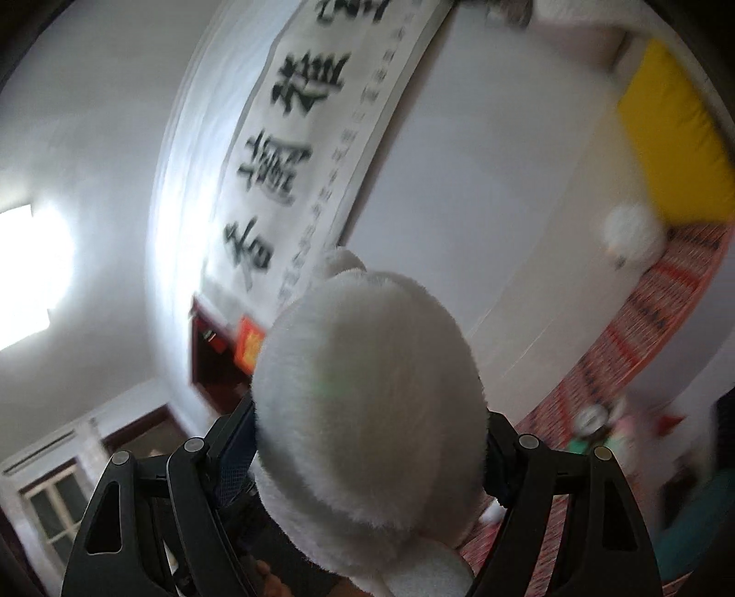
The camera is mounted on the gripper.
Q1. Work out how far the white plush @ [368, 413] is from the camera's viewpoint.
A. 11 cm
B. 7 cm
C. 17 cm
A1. B.

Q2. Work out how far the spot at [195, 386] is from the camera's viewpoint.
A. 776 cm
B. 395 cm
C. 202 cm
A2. C.

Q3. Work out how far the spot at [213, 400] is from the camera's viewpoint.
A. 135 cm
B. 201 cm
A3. B.

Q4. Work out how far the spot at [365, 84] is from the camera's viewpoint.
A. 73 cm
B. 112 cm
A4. A.

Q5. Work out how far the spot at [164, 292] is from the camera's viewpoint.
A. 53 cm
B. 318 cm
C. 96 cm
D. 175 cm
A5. D.

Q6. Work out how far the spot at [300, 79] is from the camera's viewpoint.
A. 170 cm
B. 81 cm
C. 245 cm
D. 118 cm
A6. B.

